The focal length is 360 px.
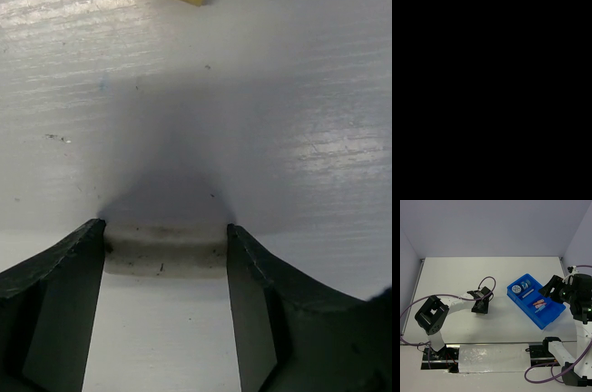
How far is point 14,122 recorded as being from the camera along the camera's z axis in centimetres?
12.6

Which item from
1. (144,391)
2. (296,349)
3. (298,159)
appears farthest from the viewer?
(144,391)

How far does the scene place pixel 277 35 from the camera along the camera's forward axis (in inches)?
4.48

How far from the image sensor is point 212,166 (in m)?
0.14

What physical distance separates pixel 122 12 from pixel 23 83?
4.2 cm

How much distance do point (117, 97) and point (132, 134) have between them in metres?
0.01

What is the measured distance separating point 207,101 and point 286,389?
89mm

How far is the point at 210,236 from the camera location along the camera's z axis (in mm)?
143

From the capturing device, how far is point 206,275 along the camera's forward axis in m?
0.15

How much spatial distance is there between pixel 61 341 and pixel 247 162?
3.41 inches

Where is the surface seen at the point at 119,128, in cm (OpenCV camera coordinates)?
(-2.8, -2.5, 12.8)

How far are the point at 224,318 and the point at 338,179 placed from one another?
8.7cm

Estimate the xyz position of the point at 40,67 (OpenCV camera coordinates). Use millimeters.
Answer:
(-53, -43, 117)

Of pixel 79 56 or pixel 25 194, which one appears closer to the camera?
pixel 79 56

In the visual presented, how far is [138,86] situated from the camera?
12.1 cm

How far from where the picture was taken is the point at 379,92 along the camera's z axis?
0.12 m

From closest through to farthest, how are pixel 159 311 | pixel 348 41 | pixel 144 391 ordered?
pixel 348 41
pixel 159 311
pixel 144 391

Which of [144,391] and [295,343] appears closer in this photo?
[295,343]

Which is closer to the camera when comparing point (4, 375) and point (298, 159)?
point (4, 375)

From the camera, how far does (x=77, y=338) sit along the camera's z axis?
0.11 meters

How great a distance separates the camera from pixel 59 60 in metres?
0.12

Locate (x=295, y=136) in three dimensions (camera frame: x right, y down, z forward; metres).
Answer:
(0.036, -0.022, 0.131)

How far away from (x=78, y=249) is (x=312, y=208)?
92 millimetres
